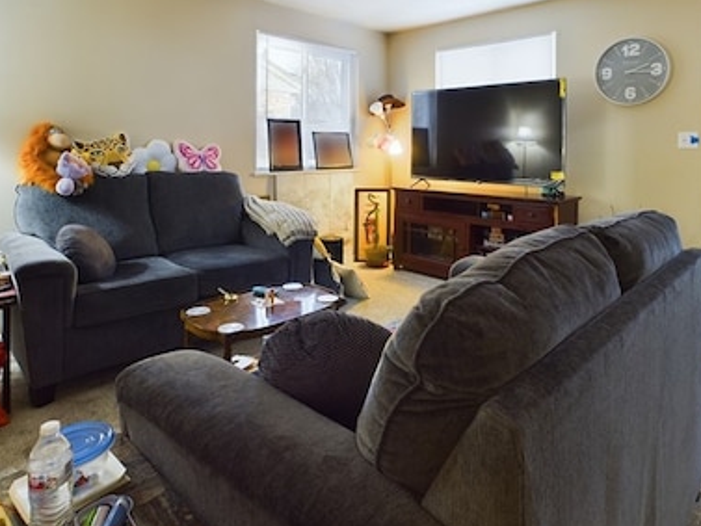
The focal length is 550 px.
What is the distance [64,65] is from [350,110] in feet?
8.62

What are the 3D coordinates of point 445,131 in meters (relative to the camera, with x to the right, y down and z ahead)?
(0.84, -1.17, 4.81)

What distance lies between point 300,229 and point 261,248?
0.31 m

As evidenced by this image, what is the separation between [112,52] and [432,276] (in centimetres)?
303

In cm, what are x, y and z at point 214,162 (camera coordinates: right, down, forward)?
(-101, -76, 414)

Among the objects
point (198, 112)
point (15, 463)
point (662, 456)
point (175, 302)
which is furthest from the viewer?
point (198, 112)

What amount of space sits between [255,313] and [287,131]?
2.61 m

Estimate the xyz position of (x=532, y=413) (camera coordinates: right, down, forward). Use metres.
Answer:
(0.24, 0.19, 0.71)

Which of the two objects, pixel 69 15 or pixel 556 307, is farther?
pixel 69 15

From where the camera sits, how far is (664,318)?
1196mm

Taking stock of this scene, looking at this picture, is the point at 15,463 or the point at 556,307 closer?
the point at 556,307

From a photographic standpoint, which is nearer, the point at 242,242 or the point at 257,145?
the point at 242,242

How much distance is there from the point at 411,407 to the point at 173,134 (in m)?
3.73

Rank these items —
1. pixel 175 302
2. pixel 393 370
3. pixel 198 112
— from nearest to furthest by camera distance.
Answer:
pixel 393 370, pixel 175 302, pixel 198 112

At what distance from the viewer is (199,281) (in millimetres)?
3154

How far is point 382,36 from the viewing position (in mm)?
5503

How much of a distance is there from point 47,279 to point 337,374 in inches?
76.0

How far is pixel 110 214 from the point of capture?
335 cm

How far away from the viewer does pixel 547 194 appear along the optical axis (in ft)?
13.8

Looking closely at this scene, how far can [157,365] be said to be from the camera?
126 cm

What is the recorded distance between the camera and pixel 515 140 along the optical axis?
14.1 ft

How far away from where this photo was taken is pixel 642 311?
1067 mm

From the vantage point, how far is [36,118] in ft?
11.2
